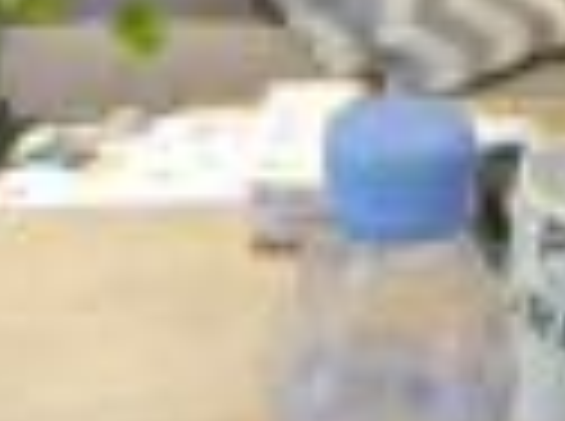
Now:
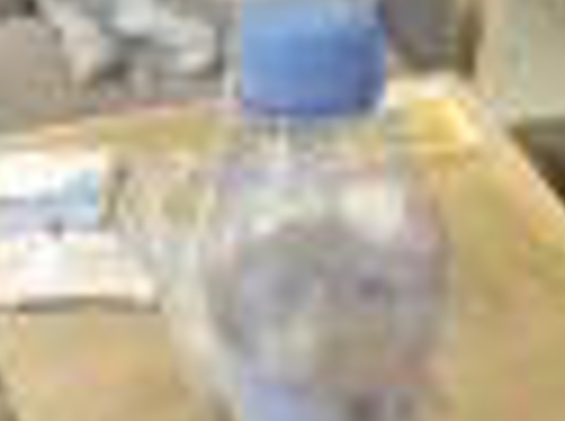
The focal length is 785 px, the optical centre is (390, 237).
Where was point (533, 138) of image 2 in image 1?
out of view
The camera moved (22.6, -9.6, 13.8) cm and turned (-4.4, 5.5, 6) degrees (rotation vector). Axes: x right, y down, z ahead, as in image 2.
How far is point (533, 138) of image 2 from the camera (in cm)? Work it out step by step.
Same point in image 1: out of view, so can't triangulate
Estimated depth ≈ 74.6 cm
